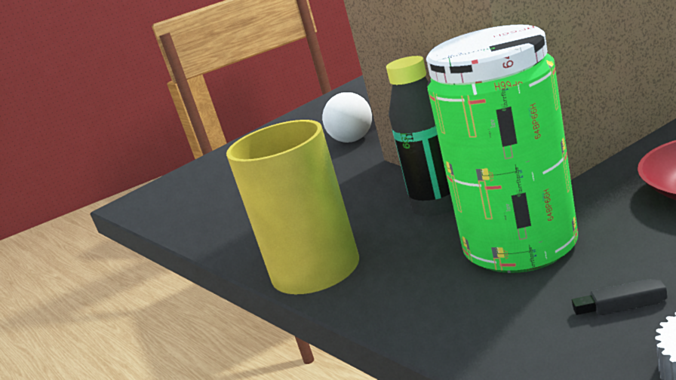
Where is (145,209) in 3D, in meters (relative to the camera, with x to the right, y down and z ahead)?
(-0.216, 0.022, 0.773)

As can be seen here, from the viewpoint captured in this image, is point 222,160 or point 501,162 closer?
point 501,162

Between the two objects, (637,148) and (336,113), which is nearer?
(637,148)

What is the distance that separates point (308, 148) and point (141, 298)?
193.1 centimetres

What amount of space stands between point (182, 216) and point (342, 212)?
26.6 cm

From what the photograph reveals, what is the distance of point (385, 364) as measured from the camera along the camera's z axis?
437mm

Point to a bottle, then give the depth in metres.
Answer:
(417, 138), 0.551 metres

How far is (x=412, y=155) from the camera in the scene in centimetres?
56.0

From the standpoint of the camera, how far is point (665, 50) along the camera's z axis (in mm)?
599

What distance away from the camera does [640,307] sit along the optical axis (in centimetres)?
40.7

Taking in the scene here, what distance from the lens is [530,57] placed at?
41.5 centimetres

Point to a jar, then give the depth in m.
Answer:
(504, 147), 0.428 m

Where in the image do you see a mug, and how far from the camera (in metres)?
(295, 206), 0.492 metres

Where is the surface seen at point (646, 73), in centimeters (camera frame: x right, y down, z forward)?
(26.6, -10.0, 59.3)

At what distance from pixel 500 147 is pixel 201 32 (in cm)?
147.5

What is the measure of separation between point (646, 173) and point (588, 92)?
0.279 feet

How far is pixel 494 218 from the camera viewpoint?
45.3 centimetres

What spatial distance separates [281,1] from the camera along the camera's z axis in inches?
72.61

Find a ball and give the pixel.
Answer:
[347, 117]

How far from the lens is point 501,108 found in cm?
41.8

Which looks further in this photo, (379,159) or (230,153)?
(379,159)
